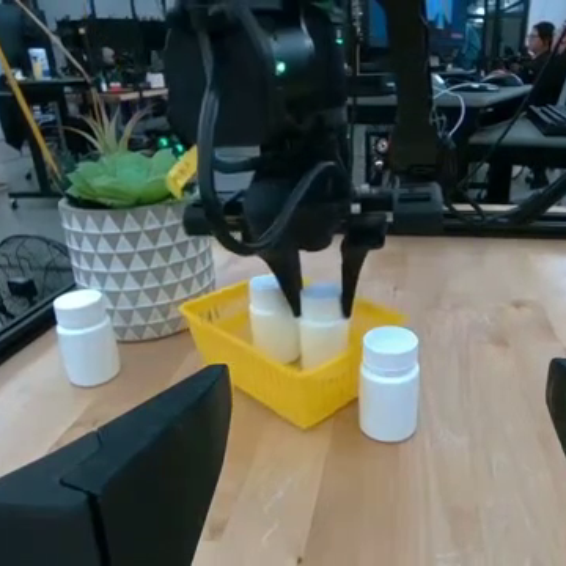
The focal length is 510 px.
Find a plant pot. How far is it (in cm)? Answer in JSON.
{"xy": [140, 261], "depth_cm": 44.0}
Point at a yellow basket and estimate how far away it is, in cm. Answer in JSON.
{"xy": [305, 395], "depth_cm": 34.1}
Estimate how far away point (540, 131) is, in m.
1.204
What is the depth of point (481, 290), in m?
0.572
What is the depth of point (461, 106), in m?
1.170
